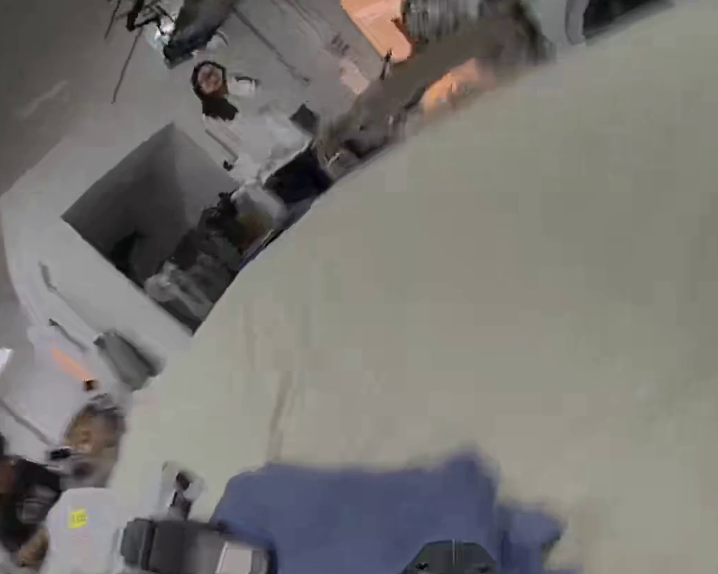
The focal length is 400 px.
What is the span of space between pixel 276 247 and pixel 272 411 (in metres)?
0.764

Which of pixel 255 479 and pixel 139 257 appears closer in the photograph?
pixel 255 479

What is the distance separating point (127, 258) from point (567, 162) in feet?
21.058

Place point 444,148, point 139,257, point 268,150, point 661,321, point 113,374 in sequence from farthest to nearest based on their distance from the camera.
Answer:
point 139,257
point 113,374
point 268,150
point 444,148
point 661,321

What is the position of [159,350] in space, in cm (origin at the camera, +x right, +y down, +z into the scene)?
(-231.3, 60.8, 425.6)

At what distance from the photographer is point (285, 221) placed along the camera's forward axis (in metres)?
1.221

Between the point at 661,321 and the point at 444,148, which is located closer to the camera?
the point at 661,321

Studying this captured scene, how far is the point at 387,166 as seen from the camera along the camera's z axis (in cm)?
91.4

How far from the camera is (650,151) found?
251 mm

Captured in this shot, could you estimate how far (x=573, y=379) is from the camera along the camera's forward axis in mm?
176

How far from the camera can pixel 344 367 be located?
14.02 inches

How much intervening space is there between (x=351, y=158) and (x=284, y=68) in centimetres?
267.9

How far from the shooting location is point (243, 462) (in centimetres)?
38.5

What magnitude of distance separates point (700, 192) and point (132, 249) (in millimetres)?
6655

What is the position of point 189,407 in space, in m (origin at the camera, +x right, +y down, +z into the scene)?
(-0.320, 0.202, 0.680)

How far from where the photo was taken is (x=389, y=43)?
19.141 ft

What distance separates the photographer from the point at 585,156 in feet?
1.033

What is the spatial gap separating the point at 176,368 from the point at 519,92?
99.4 centimetres

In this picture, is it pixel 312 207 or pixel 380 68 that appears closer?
pixel 312 207

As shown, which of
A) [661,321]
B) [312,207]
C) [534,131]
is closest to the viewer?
[661,321]

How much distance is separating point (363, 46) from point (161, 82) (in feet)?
10.206

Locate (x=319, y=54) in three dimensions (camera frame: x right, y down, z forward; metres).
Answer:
(-0.755, -3.544, 5.572)

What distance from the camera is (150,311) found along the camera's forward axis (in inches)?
160.73
